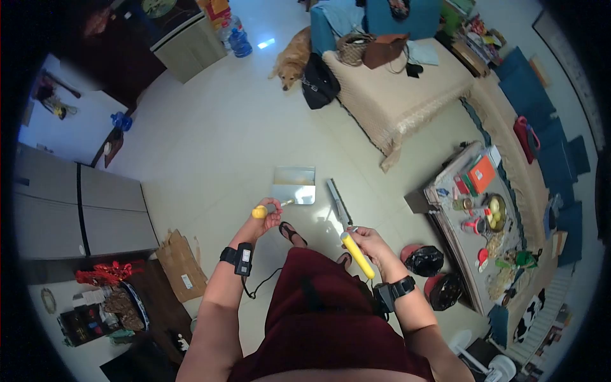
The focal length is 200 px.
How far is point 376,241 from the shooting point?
1.375ft

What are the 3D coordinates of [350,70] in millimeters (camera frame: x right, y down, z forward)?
(252, -824, 1082)

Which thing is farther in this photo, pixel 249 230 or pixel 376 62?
pixel 376 62

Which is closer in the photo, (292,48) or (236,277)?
(236,277)

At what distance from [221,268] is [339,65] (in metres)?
1.314

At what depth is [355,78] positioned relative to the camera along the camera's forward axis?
1.088 meters

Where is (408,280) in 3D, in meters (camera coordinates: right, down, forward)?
(0.206, 0.182, 0.356)

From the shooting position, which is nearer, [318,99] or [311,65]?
[311,65]

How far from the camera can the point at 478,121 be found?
4.102ft

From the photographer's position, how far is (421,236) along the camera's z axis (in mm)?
1223

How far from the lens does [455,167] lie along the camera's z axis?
0.935 meters

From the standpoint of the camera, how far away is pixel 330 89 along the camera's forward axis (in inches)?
49.44

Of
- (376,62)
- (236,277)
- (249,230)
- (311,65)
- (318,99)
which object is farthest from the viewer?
(318,99)

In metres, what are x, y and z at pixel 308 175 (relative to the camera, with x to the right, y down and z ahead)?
(-0.022, -0.123, 1.202)

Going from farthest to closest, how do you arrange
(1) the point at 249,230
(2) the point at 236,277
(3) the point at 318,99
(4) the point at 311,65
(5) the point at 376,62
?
(3) the point at 318,99 > (4) the point at 311,65 > (5) the point at 376,62 > (1) the point at 249,230 > (2) the point at 236,277

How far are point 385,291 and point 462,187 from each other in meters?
0.918

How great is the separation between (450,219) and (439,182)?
0.217 m

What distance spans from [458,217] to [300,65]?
5.325 feet

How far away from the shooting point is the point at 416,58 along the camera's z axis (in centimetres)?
98.2

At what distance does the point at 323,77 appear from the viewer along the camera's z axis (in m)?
1.214

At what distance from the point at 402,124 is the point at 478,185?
566 millimetres

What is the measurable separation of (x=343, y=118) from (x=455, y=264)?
1.342 metres

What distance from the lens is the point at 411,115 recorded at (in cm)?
99.8
